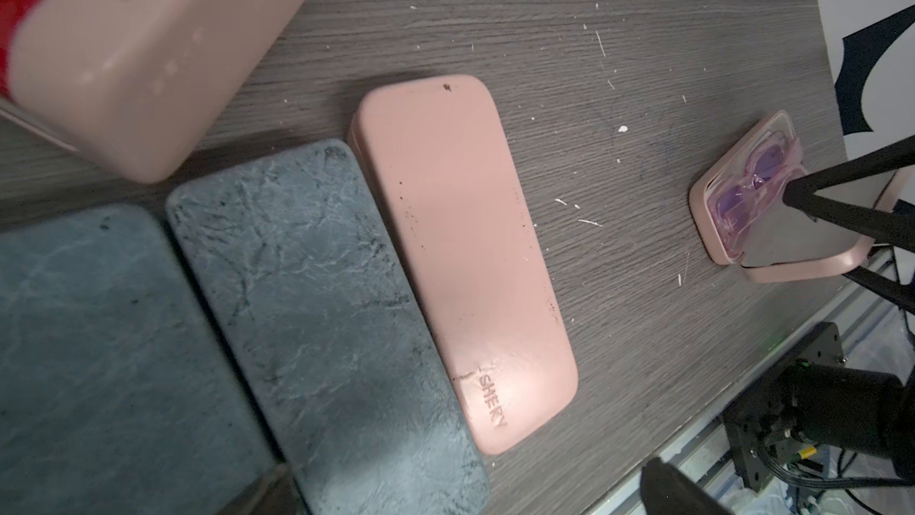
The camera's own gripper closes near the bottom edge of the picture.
- Compute the lateral displacement of the grey cases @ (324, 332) from the center of the fingertips. Tell me briefly.
- For the grey cases: 4.9 centimetres to the left.
- Is the shut pink case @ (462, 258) at a distance of less than 22 centimetres from the tips of the gripper fingers?
- yep
- Estimate the vertical offset, in the gripper's own frame, from the end-effector axis to the grey cases. Tell me briefly.
- Should be 1.2 centimetres up.
- Quick check: fingertips to the grey cases, along the approach axis, how far? Answer in a sentence.
- It's 4.8 centimetres.
